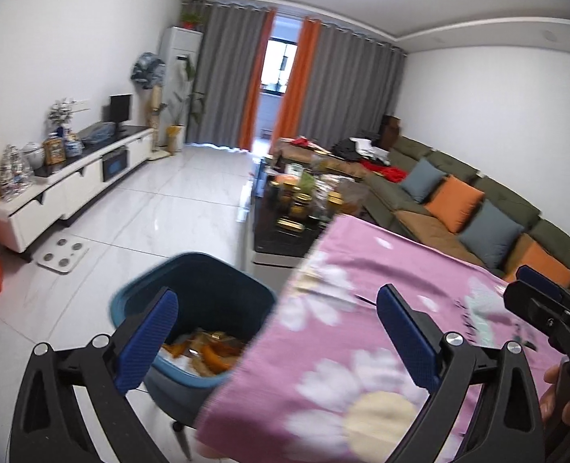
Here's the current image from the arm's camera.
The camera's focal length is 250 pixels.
- the spot at <311, 396> depth: 0.6 ft
- the teal trash bin at pixel <194, 300> distance from the spot at <107, 213>: 5.4 ft
